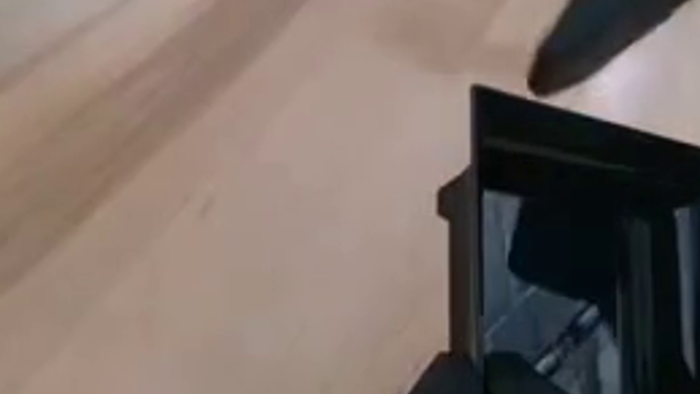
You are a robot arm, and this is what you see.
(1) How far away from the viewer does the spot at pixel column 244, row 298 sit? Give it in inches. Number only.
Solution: 10.0
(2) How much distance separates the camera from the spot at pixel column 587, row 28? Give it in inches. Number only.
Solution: 5.4
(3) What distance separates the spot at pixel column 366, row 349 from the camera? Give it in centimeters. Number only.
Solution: 25.6
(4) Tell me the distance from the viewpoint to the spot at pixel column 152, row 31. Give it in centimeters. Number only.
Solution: 32.4
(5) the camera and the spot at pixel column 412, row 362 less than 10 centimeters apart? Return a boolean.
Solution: false
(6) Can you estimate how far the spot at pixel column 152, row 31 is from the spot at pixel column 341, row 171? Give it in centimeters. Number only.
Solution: 8.7
